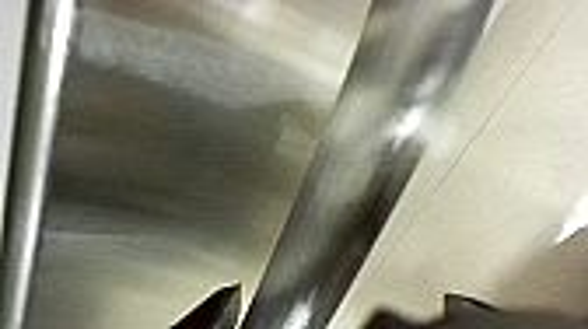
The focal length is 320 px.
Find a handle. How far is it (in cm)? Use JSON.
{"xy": [369, 166], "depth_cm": 14.1}
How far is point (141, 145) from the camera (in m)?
0.176
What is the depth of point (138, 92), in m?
0.157
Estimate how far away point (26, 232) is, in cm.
17.2
